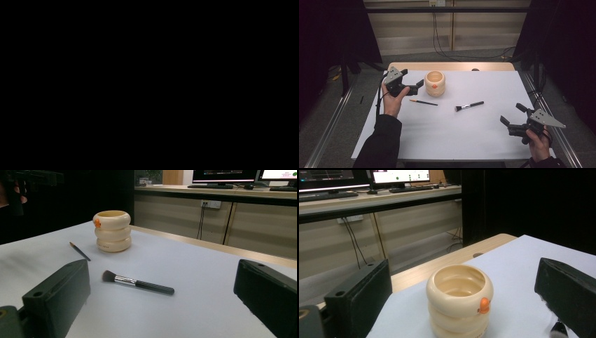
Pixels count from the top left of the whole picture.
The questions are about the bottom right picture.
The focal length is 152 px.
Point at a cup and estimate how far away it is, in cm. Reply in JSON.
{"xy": [459, 304], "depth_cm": 19.4}
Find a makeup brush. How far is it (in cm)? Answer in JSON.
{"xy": [558, 329], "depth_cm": 24.2}
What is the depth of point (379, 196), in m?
1.22
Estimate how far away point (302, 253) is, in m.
1.03
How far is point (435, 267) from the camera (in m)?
0.47
